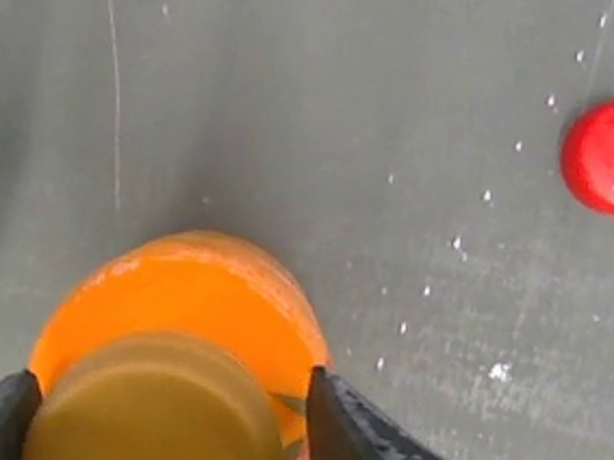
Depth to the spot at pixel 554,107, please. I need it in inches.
9.4 inches or so.
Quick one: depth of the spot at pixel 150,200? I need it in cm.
Approximately 23.6 centimetres.
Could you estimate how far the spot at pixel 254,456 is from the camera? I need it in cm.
The depth is 12.2 centimetres.
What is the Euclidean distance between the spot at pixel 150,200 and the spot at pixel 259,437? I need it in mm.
They're about 125 millimetres apart.
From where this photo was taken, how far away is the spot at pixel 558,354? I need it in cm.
I'd say 24.2 centimetres.
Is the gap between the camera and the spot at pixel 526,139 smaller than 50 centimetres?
Yes.
